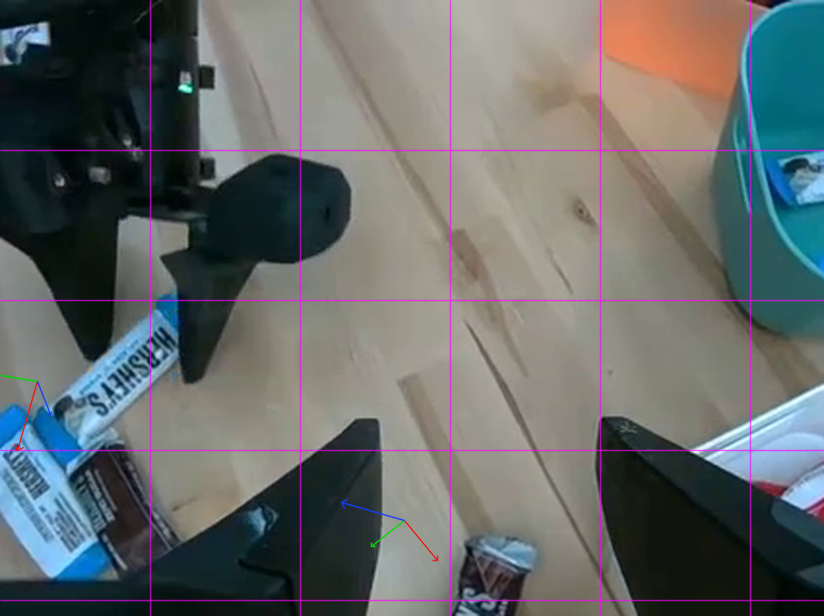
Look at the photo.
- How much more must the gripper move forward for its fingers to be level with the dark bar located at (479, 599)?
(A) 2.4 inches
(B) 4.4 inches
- B
